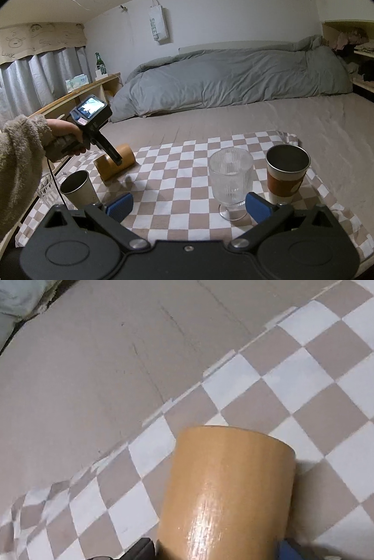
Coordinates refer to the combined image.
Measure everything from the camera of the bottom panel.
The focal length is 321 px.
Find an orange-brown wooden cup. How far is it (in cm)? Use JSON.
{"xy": [226, 504], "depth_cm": 14.7}
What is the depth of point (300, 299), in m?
0.34
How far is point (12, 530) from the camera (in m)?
0.34
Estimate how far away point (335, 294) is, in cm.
22.5
